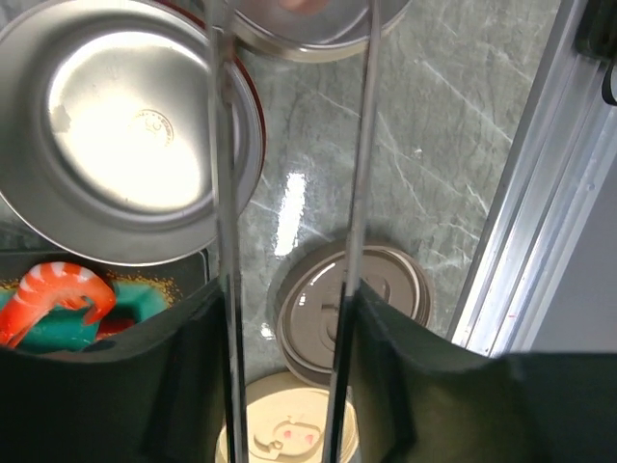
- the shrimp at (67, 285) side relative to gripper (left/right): Left
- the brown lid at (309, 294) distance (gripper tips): 11 cm
